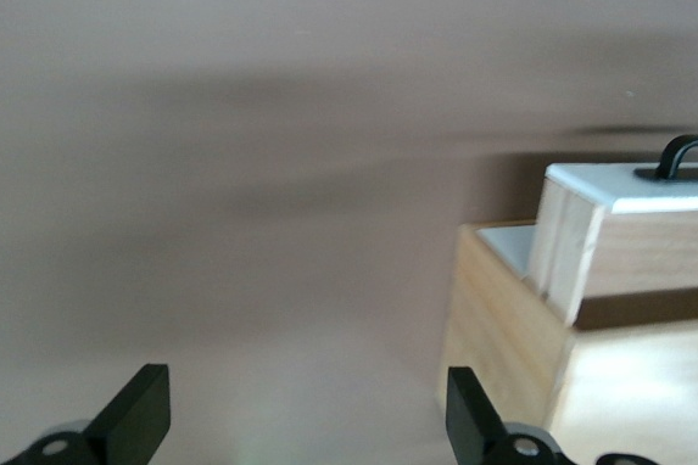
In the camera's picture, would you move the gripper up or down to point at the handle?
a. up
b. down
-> a
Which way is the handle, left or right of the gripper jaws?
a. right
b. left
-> a
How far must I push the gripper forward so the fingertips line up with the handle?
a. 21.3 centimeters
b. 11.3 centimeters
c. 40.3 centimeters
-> a
